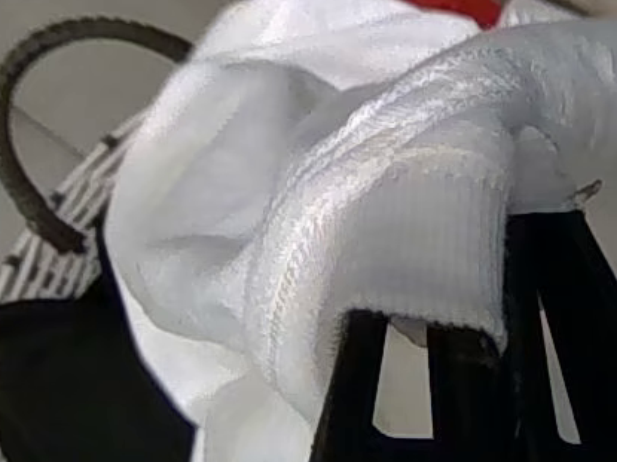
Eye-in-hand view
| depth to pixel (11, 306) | 49.4 cm. |
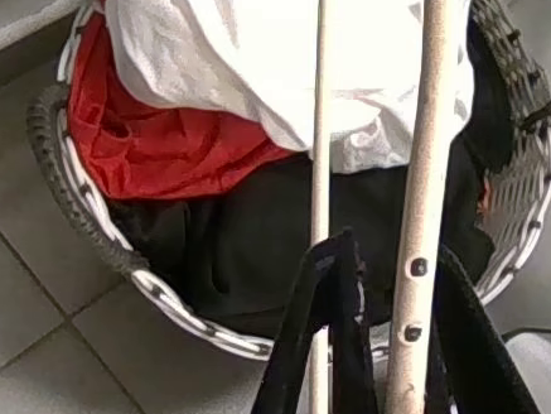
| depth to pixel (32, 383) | 78.7 cm. |
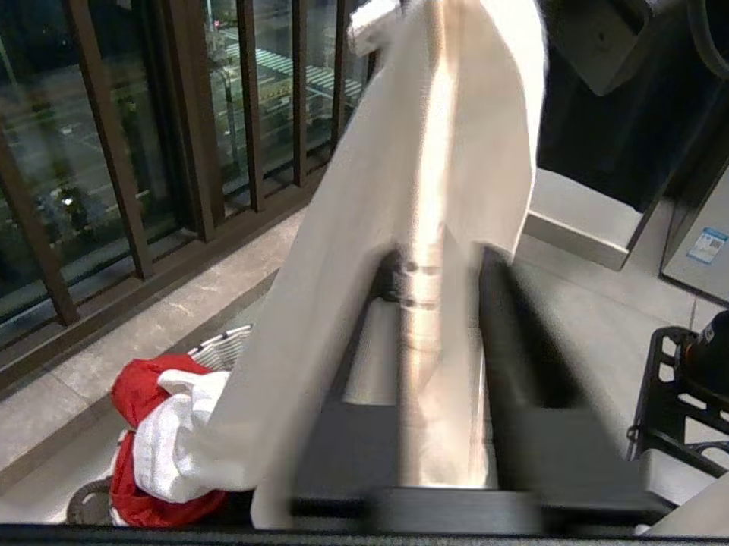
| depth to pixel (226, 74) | 79.8 cm. |
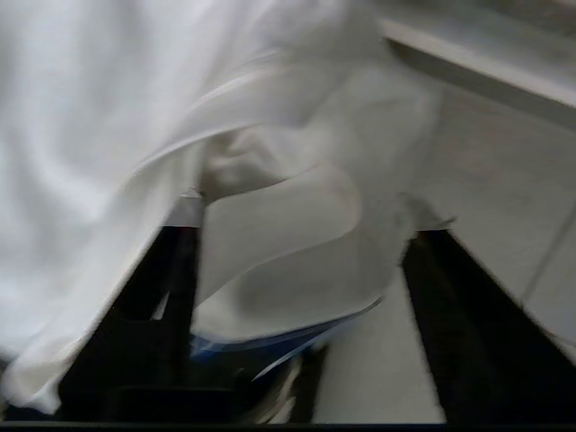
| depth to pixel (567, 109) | 43.7 cm. |
